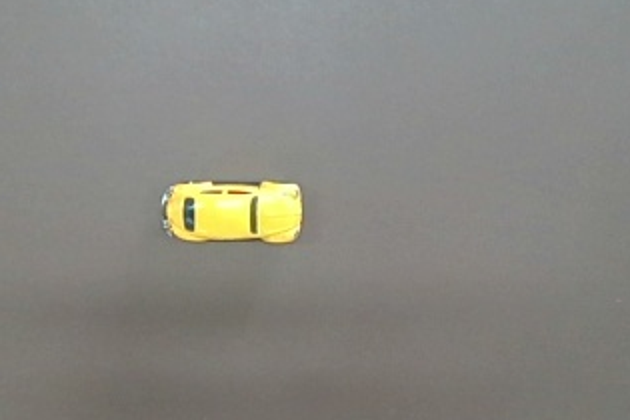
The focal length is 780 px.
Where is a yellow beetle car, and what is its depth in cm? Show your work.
Location: (203, 211)
Endpoints: (163, 212), (301, 212)
Span in pixels = 301 - 163 = 138 px
Real span: about 10.8 cm
Depth = focal length * real span / span in pixels = 780 * 10.8 / 138 = 61.0 cm
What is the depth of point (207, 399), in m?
0.66
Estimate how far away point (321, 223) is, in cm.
63.0
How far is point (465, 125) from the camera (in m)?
0.61
